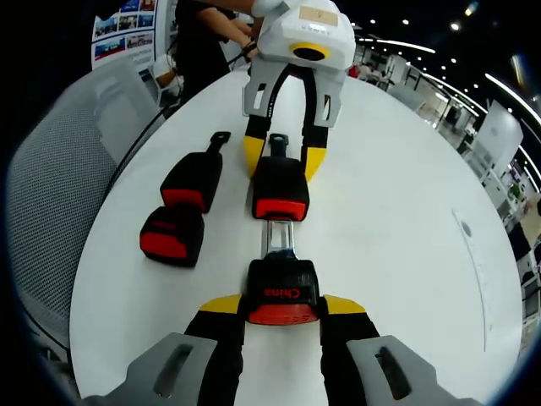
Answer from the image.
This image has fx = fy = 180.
Operator: Does the camera see point (388, 156) from a shorter distance than point (272, 217)?
Options: Yes | No
Robot: No
Operator: Does the camera see point (210, 266) from a shorter distance than point (222, 203)?
Options: No | Yes
Robot: Yes
Operator: Does the camera see point (248, 151) from a shorter distance than point (386, 157)?
Options: No | Yes
Robot: Yes
Operator: Please tell me the depth of point (334, 111) as seen from the camera.
Options: 0.057 meters | 0.095 meters | 0.262 meters | 0.158 meters
Robot: 0.158 meters
